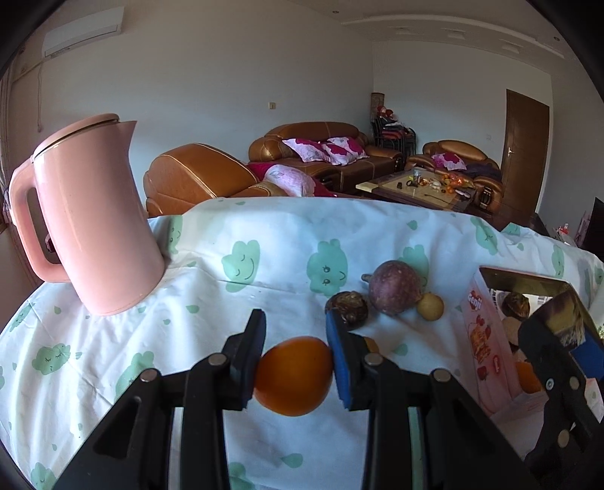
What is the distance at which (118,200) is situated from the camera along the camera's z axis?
18.9 cm

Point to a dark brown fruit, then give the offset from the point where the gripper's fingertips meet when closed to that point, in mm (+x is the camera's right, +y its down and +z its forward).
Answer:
[347,307], offset (45, 7, 58)

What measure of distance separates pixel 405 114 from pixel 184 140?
3.787m

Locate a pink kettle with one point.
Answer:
(87,219)

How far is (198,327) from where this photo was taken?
19.0 cm

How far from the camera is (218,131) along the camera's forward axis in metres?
2.070

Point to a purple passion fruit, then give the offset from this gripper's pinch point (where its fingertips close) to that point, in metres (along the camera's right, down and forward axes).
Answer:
(395, 287), offset (0.085, -0.009, 0.052)

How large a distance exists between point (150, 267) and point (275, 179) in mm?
1086

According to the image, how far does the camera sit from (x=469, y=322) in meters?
0.174

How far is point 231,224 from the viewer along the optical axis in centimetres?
26.6

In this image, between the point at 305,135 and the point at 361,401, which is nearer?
the point at 361,401

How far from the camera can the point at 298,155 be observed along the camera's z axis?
2229mm

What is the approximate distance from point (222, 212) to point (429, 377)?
0.891 ft

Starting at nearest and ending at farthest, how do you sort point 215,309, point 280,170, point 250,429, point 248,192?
point 250,429, point 215,309, point 248,192, point 280,170

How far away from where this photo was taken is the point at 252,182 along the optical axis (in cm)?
106.7

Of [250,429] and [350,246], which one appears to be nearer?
[250,429]

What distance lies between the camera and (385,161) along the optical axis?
9.049 feet

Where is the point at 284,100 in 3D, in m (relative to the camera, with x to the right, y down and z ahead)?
(-0.136, -1.977, 2.420)

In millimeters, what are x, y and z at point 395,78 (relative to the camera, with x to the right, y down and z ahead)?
(1891, -3377, 3055)

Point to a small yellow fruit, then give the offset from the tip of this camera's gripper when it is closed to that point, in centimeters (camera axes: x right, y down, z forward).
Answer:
[430, 306], offset (12.5, 1.0, 5.3)

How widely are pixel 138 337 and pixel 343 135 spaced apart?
3.396 metres
